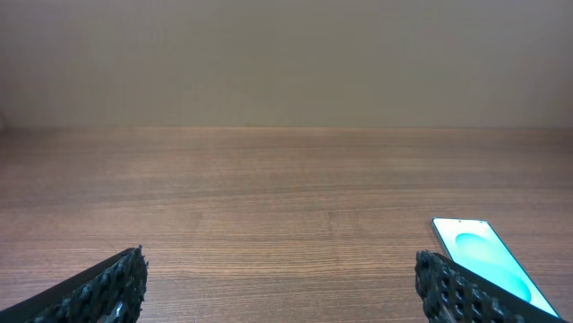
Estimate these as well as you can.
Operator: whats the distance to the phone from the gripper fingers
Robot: 320 mm.
